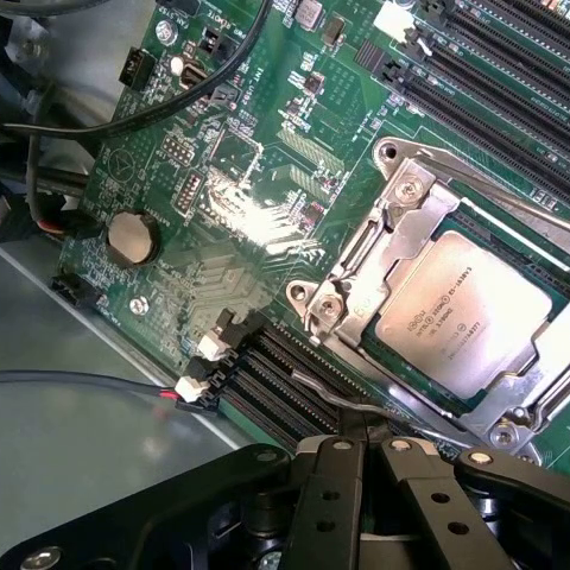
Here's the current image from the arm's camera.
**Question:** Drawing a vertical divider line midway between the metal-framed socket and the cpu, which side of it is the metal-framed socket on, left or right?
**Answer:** left

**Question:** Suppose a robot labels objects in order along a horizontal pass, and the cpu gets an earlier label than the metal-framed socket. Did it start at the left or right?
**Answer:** right

